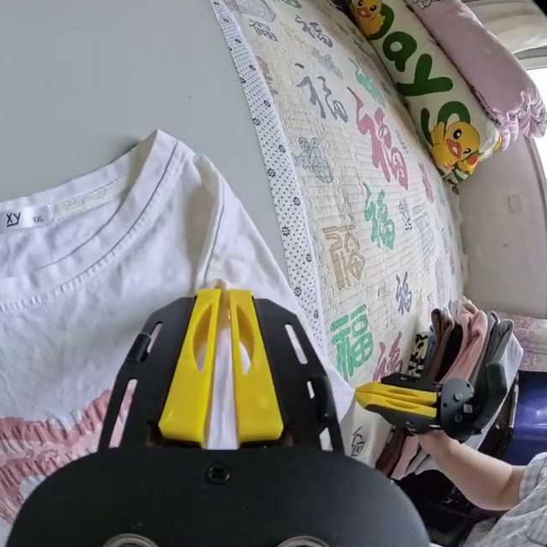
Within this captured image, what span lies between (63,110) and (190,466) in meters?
0.252

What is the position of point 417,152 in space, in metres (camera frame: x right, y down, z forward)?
(0.503, -0.401, 0.682)

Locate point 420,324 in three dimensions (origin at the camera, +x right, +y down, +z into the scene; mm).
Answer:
(357, 115, 513)

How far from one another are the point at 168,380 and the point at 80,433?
0.144 meters

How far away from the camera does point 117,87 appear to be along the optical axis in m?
0.147

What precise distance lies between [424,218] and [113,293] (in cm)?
71.9

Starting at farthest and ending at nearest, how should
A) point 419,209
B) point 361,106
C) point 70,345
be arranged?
point 419,209 → point 361,106 → point 70,345

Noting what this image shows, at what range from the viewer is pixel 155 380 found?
0.066 meters

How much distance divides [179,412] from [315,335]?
0.232 m

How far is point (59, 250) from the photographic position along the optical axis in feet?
0.390

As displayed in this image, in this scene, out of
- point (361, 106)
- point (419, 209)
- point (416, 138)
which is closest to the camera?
point (361, 106)

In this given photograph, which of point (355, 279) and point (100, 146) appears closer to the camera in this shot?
point (100, 146)

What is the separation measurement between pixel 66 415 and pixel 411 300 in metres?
0.576

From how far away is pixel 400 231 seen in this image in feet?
1.502

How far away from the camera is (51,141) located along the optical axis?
11.4 centimetres

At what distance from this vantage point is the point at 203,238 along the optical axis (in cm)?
18.7

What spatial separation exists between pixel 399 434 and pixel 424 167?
80.2 centimetres

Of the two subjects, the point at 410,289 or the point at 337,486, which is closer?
the point at 337,486

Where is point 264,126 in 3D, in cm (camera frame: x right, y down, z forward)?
(-0.4, -17.3, 25.2)

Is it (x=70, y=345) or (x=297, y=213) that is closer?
(x=70, y=345)

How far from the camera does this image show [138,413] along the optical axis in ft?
0.179

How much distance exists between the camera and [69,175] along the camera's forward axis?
0.408ft

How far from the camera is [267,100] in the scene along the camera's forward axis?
0.860 ft
